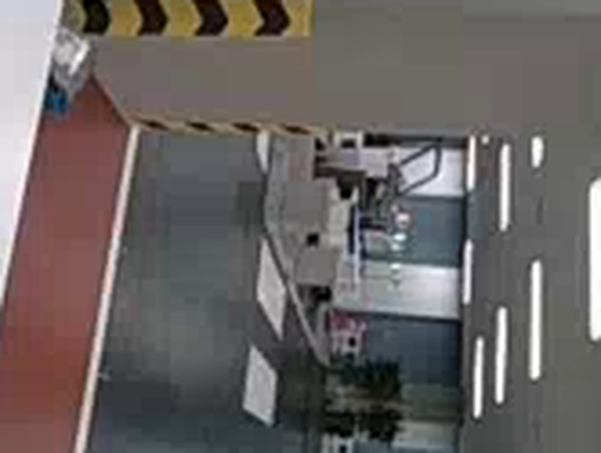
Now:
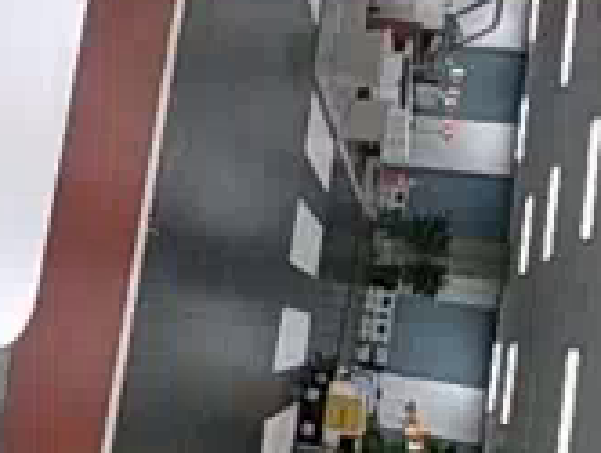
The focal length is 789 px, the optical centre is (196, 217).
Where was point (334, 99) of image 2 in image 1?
[284, 245]
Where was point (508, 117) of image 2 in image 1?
[453, 262]
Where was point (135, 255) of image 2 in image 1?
[85, 402]
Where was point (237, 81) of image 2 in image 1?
[187, 228]
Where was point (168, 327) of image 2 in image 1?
out of view
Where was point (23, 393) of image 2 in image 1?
out of view
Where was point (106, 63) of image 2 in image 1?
[58, 210]
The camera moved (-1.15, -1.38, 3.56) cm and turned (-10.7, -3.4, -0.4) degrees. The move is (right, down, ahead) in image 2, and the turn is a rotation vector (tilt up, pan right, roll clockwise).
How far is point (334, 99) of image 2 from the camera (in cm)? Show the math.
In image 1: (284, 245)
Lens distortion: small
Without the rotation = (284, 245) rotated by (10.7, 3.4, 0.4) degrees = (333, 97)
Disparity in y = 97 - 99 = -2 px, too small to triangulate
Depth ~ 762.7 cm
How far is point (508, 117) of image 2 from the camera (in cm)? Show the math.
In image 1: (453, 262)
Lens distortion: small
Without the rotation = (453, 262) rotated by (10.7, 3.4, 0.4) degrees = (508, 115)
Disparity in y = 115 - 117 = -2 px, too small to triangulate
Depth ~ 1402.7 cm
